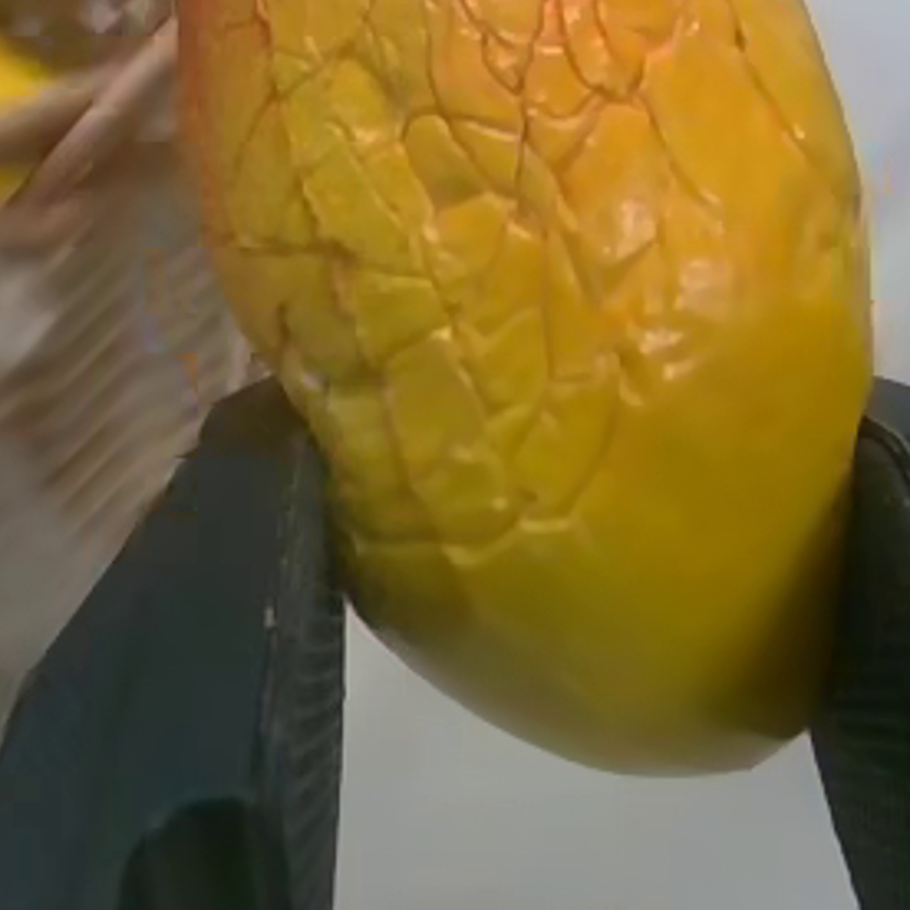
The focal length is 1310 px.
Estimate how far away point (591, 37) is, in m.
0.074
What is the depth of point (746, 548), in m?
0.074
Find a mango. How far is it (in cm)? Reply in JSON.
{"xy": [515, 136], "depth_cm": 7.3}
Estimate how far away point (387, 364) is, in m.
0.074
